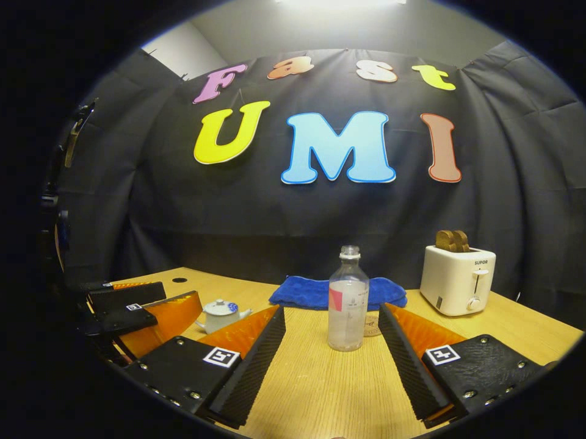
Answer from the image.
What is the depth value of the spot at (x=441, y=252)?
Its depth is about 33.9 centimeters.

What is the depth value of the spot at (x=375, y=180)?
Its depth is about 53.5 centimeters.

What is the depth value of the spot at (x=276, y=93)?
Its depth is about 66.1 centimeters.

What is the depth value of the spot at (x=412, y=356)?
Its depth is about 5.7 centimeters.

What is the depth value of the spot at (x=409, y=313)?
Its depth is about 10.3 centimeters.

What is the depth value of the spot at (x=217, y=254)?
Its depth is about 66.6 centimeters.

